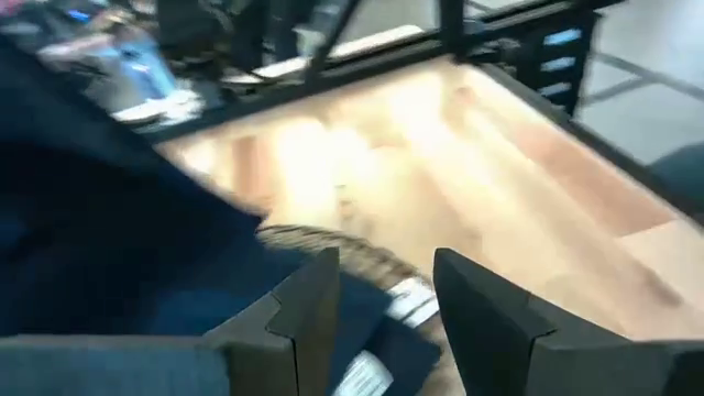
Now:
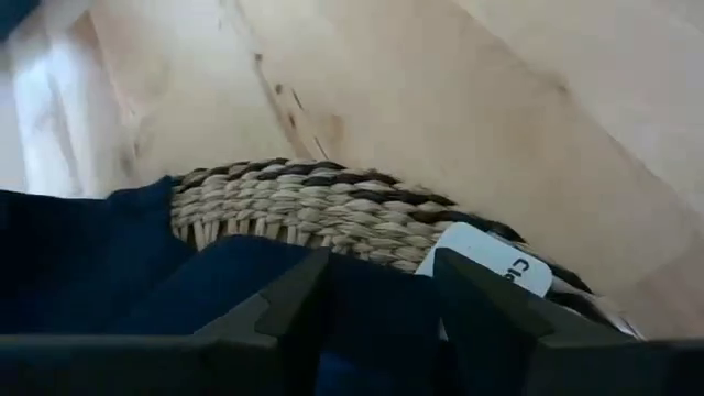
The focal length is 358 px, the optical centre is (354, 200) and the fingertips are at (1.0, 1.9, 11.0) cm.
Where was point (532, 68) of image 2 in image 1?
[463, 225]
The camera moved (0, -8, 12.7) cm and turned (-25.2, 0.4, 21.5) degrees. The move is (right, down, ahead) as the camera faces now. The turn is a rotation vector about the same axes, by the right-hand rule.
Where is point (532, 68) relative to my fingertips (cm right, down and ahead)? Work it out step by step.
Same point in image 1: (463, 225)
Lens distortion: small
With the camera's turn undone = (463, 225) rotated by (25.2, -0.4, -21.5) degrees = (441, 18)
Shift in x = 441 - 532 = -91 px
Pixels from centre = 441 - 354 = 87 px
Depth = (focal length * move right - pixels from centre * move ahead) / shift = (358 * 0 - 87 * 12.7) / (-91) = (0 - 1104.9) / (-91) = -1104.9 / (-91) = 12.1 cm
Right of the camera = (x - centre x) * depth / focal length = (532 - 354) * 12.1 / 358 = 6.0 cm
Down from the camera = (y - centre y) * depth / focal length = (68 - 200) * 12.1 / 358 = -4.5 cm
Offset = (right, down, depth) - fingertips = (6.0, -4.5, 12.1) - (1.0, 1.9, 11.0) = (5.0, -6.4, 1.1) cm
Is that point where the fingertips would close? no
